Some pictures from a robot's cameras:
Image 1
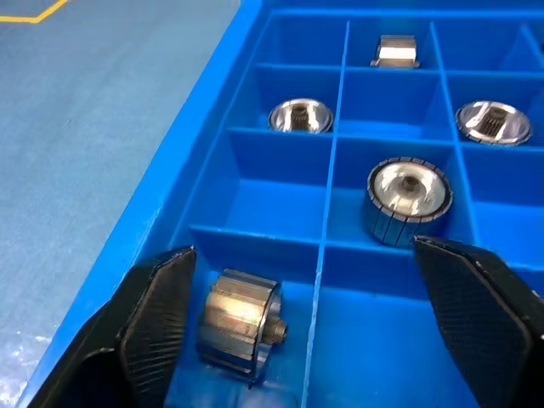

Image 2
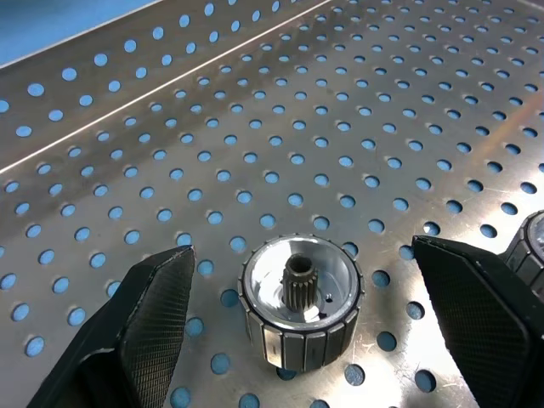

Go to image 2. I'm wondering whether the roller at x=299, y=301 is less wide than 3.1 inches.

yes

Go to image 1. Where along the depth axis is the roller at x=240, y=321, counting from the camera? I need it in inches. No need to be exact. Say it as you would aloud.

four inches

